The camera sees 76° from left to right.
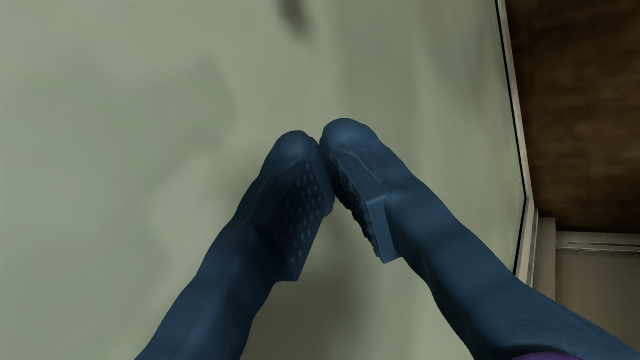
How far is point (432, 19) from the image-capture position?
50.1 centimetres

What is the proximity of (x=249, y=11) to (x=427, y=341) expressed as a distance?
32.7cm

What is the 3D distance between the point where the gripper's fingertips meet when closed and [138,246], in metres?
0.075

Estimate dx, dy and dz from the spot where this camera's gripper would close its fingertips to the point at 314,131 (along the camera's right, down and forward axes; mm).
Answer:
(-6, -23, 115)

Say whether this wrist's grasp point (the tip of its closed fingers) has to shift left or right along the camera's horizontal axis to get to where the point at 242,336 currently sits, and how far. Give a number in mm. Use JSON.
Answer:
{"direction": "left", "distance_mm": 20}

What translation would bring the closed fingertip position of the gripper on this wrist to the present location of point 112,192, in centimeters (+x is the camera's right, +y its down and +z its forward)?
(-7.3, 1.1, 0.4)

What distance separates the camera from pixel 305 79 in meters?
0.248

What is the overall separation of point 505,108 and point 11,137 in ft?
3.356

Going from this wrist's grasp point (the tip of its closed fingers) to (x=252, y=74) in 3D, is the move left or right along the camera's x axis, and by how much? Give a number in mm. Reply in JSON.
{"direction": "left", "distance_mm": 37}

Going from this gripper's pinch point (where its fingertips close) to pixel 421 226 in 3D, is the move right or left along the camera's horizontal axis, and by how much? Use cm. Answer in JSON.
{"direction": "right", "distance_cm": 1.9}

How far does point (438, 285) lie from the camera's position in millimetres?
79

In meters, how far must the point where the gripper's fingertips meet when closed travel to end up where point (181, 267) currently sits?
0.074

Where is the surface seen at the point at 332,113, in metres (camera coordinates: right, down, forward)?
(0.008, -0.044, 0.272)

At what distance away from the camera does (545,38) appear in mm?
1058

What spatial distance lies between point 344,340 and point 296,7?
0.209 metres

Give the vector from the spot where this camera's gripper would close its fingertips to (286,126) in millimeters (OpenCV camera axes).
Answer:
(-21, -23, 91)

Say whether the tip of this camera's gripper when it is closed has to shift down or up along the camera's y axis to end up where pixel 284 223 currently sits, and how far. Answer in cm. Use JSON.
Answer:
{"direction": "down", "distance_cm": 1.8}

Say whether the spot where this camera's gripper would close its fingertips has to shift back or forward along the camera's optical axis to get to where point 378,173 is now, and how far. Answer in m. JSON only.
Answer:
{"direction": "back", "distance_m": 0.033}

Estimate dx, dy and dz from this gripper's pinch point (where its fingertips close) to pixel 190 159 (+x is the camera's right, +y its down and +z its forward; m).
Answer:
(-0.056, -0.002, 0.033)

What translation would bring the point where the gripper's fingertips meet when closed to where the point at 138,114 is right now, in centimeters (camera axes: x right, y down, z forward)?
(-6.9, -1.8, 1.5)
